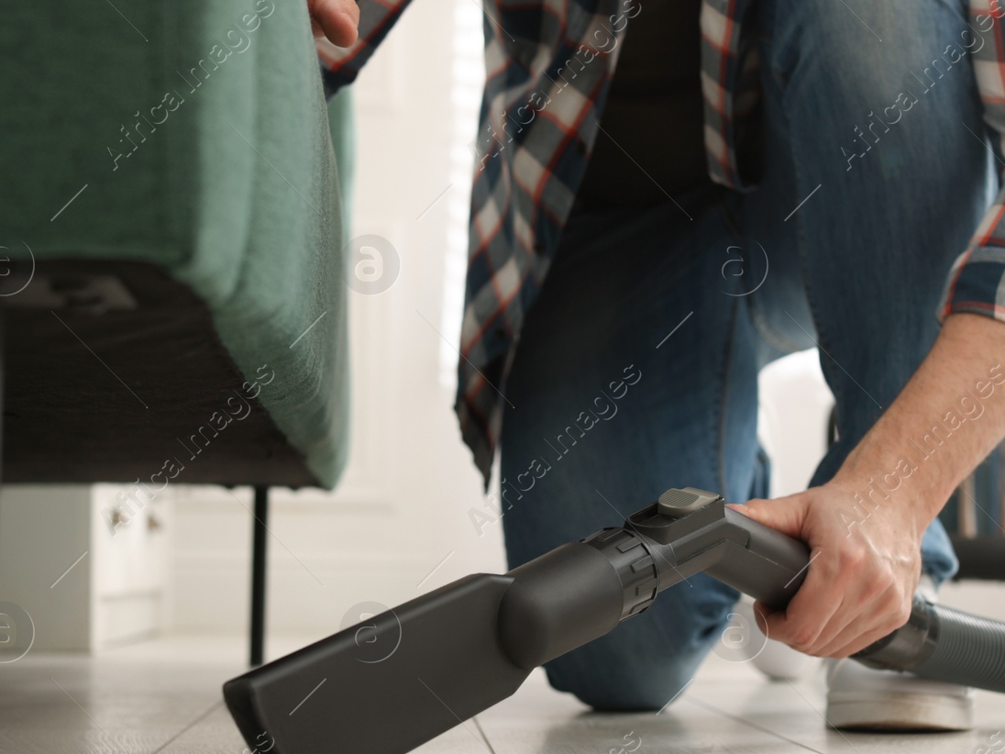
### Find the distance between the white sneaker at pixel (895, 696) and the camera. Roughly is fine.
46 inches

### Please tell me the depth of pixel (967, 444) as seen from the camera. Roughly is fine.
38 inches

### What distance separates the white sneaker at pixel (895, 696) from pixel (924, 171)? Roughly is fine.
16 inches

